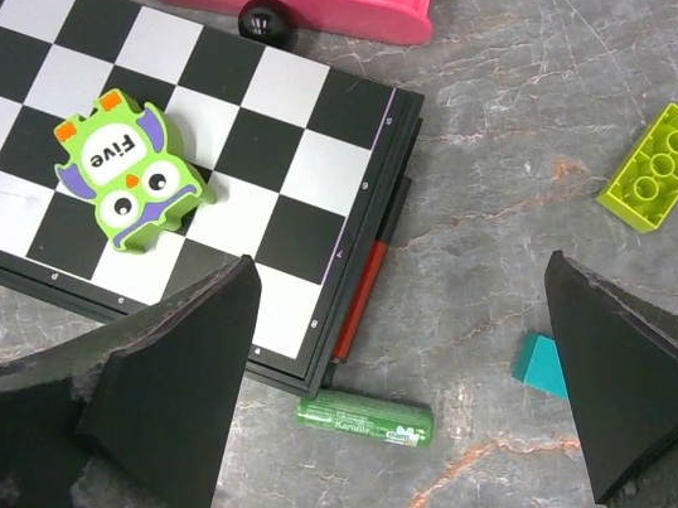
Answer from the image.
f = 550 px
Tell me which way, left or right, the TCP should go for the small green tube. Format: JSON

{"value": "left"}

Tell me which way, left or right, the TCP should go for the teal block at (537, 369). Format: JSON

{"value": "right"}

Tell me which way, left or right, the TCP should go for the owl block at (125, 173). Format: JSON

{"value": "left"}

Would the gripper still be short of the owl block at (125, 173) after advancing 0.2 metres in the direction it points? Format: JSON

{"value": false}

